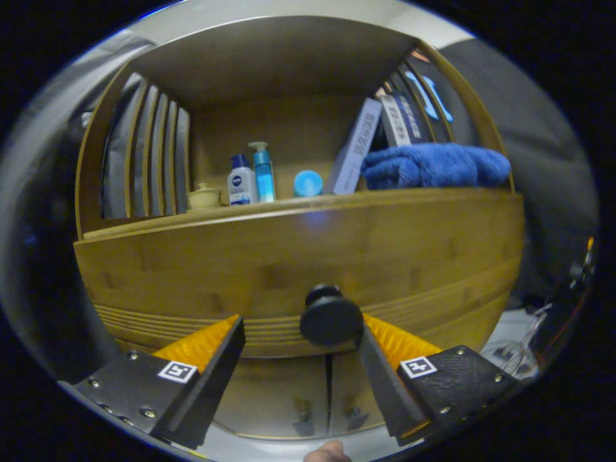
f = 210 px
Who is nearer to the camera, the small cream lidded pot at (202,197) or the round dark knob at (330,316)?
The round dark knob, it seems.
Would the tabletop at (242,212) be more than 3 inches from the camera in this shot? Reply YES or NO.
YES
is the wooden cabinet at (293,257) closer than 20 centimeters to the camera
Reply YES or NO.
YES
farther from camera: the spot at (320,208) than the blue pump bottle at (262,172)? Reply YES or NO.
NO
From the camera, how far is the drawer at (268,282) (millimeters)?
About 144 millimeters from the camera.
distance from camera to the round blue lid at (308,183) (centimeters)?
The depth is 21.6 centimeters.
